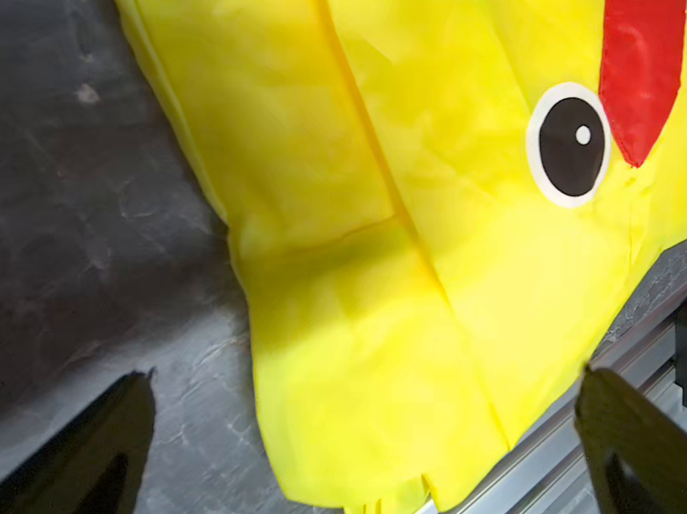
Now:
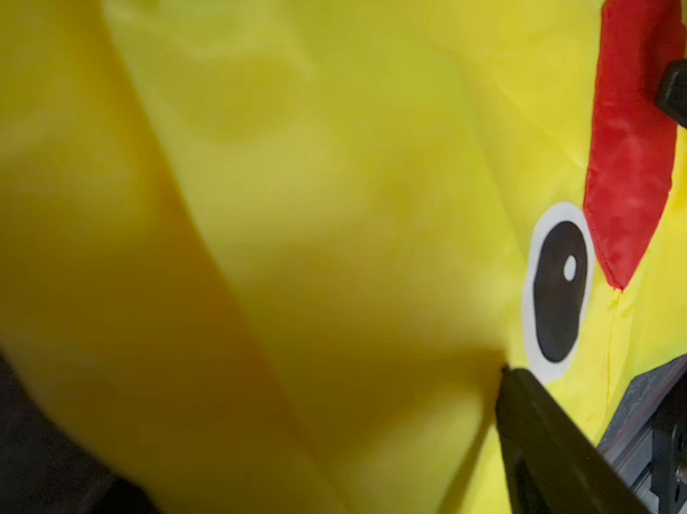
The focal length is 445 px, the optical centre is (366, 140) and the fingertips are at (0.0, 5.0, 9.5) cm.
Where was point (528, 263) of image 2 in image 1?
[534, 113]
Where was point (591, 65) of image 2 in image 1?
out of view
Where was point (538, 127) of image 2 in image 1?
[550, 22]
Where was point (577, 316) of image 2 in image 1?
[593, 176]
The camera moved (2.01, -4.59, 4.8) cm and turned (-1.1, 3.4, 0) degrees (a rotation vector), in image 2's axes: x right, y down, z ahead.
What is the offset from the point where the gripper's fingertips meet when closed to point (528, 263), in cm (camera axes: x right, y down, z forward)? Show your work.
Match in image 1: (534, 113)
Lens distortion: small
Corrected for the turn = (534, 113) rotated by (1.1, -3.4, 0) degrees = (505, 105)
Disparity in y = 105 - 263 = -158 px
Pixels from centre = 105 - 140 = -35 px
Depth = (focal length · move down - pixels from centre · move ahead) / disparity = (445 · (-4.59) - (-35) · 4.8) / (-158) = (-2042.55 - (-168)) / (-158) = -1874.55 / (-158) = 11.9 cm
Right of the camera ≈ 4.3 cm
Down from the camera ≈ 3.1 cm
From the fingertips = (right, down, depth) - fingertips = (4.3, 3.1, 11.9) - (0.0, 5.0, 9.5) = (4.3, -1.9, 2.4) cm
If I closed now, would that point be between the fingertips? no
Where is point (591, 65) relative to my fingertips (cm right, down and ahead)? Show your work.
Match in image 1: out of view, so can't triangulate
Depth ≈ 12.6 cm
Right of the camera = (x - centre x) · depth / focal length = (591 - 366) · 12.6 / 445 = 6.4 cm
Down from the camera = (y - centre y) · depth / focal length = (65 - 140) · 12.6 / 445 = -2.1 cm
From the fingertips = (right, down, depth) - fingertips = (6.4, -2.1, 12.6) - (0.0, 5.0, 9.5) = (6.4, -7.1, 3.1) cm
If I closed now, would that point be between the fingertips? no
